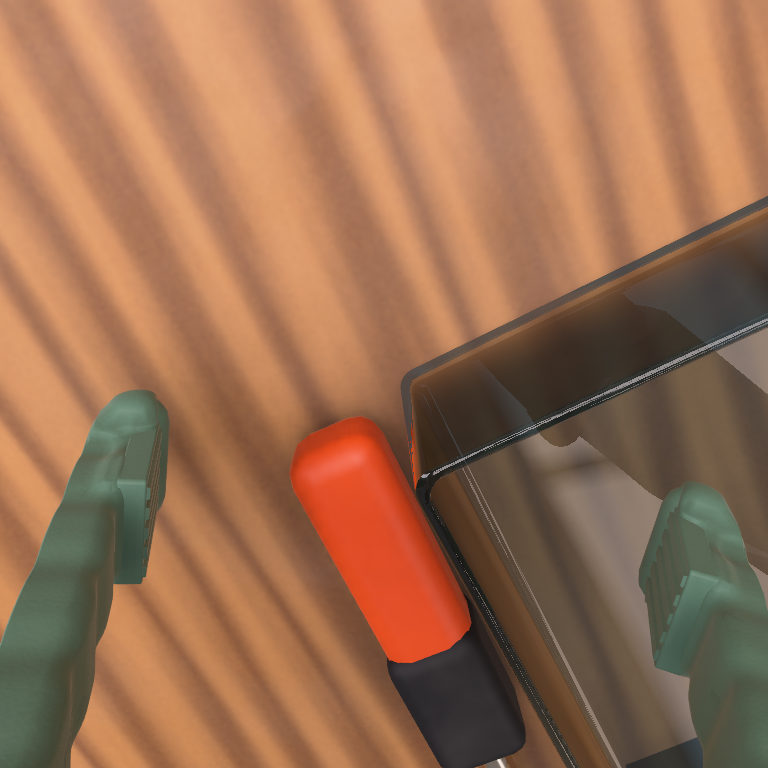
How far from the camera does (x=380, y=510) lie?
180mm

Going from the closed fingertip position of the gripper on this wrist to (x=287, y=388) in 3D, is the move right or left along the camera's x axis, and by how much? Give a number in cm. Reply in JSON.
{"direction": "left", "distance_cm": 3.5}

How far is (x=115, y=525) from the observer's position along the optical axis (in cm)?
13.2

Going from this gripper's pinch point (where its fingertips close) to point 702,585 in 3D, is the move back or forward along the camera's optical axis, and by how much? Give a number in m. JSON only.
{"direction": "back", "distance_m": 0.040}

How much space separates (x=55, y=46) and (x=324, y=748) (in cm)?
23.6

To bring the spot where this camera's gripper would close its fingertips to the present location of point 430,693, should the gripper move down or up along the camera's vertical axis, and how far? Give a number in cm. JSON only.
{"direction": "down", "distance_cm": 6.5}

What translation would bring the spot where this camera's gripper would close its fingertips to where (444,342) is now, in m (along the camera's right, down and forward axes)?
(0.011, -0.040, 0.017)

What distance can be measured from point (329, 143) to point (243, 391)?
73mm

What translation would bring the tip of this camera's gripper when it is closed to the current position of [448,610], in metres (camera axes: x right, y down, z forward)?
(0.012, 0.038, 0.019)

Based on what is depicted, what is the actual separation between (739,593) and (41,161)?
0.19 meters

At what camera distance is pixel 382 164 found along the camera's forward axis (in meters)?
0.17

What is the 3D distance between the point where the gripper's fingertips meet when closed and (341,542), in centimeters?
2.6

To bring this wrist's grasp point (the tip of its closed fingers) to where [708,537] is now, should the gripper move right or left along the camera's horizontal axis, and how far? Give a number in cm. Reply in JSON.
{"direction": "right", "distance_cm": 6.6}

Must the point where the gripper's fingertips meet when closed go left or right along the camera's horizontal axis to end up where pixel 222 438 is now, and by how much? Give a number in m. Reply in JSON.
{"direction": "left", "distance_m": 0.055}

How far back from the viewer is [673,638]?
140 millimetres

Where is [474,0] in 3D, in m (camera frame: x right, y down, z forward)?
(0.022, -0.094, 0.163)

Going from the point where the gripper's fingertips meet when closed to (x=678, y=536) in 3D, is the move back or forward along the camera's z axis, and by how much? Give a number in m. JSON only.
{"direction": "back", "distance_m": 0.023}

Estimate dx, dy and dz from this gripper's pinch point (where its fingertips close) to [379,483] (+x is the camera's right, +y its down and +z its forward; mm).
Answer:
(-8, -1, 4)

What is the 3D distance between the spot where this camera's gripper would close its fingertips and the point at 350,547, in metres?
0.03

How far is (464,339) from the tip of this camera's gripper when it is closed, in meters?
0.05
